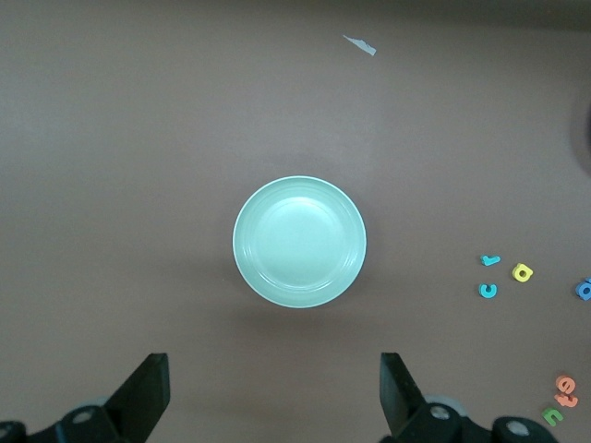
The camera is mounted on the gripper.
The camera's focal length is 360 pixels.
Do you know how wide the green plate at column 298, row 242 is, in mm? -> Approx. 197 mm
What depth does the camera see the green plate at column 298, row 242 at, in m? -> Approx. 0.550 m
